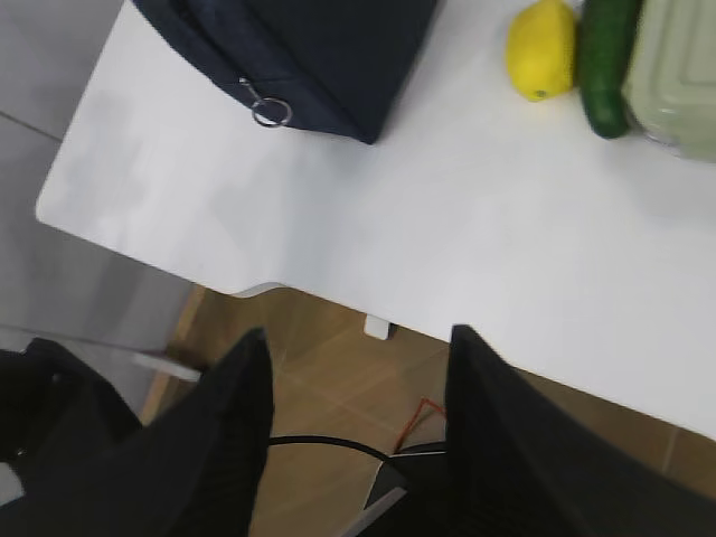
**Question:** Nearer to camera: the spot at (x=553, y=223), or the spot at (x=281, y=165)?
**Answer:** The spot at (x=553, y=223)

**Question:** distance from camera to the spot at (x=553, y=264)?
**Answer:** 33.7 cm

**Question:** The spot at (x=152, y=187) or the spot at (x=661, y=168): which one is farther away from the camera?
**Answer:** The spot at (x=152, y=187)

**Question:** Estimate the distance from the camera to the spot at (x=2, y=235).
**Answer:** 117.7 cm

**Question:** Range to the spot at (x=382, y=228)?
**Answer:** 41.7 cm

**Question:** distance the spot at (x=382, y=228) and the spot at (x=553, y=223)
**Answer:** 12.7 cm

